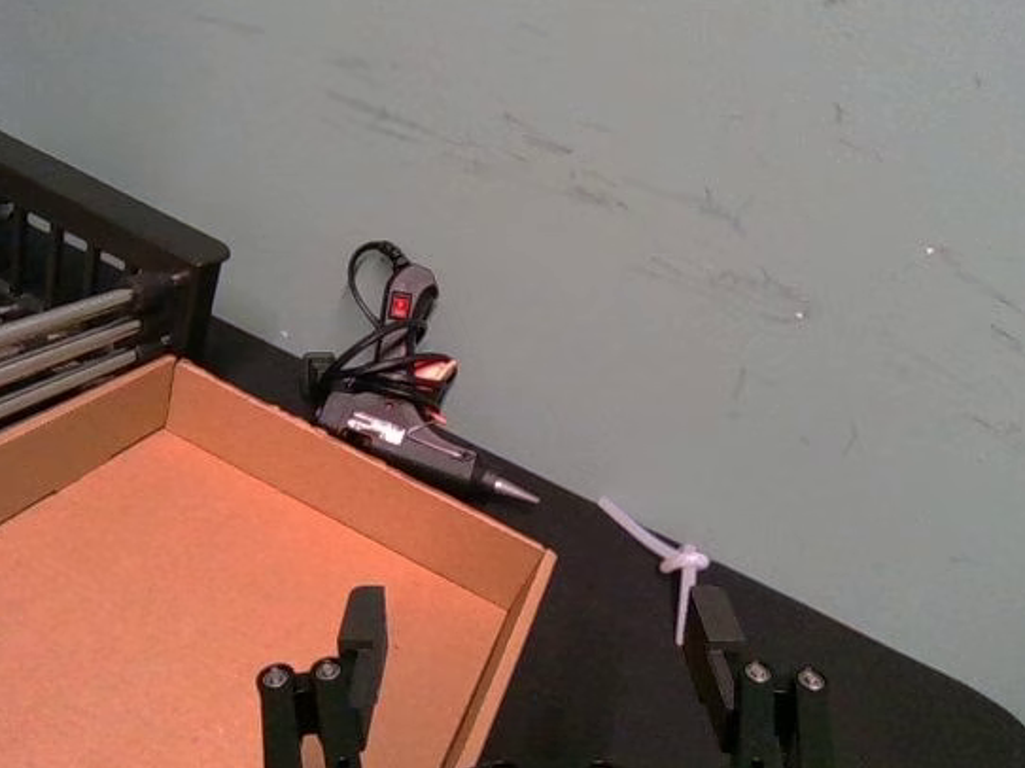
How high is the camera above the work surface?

It's 240 mm up.

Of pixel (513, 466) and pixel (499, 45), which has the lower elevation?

Pixel (513, 466) is lower.

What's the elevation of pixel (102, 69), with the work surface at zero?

It's 113 mm up.

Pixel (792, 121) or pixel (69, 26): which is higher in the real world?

Pixel (792, 121) is higher.

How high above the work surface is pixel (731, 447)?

It's 69 mm up.

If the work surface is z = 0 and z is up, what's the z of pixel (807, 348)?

It's 136 mm up.

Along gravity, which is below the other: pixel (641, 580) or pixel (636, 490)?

Pixel (641, 580) is lower.

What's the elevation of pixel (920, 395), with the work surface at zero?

It's 138 mm up.

